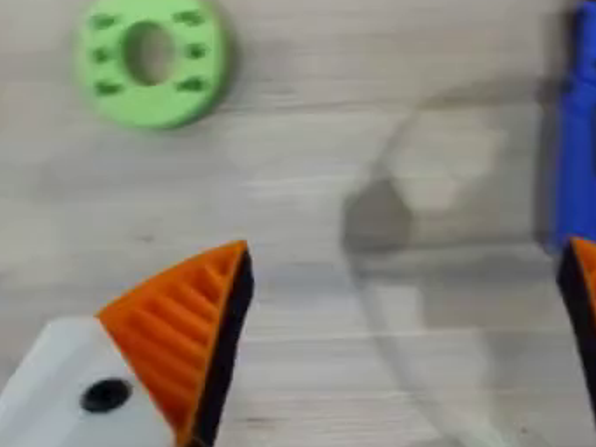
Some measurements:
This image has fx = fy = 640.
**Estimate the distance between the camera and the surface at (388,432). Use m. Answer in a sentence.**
It's roughly 0.420 m from the lens.

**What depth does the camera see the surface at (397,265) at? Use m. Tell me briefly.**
0.406 m from the camera.

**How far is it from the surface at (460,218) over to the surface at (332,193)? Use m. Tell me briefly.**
Around 0.083 m, point to point.

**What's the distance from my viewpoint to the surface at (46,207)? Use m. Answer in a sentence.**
I'd say 0.447 m.

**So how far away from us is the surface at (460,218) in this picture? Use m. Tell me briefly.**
Estimated at 0.394 m.

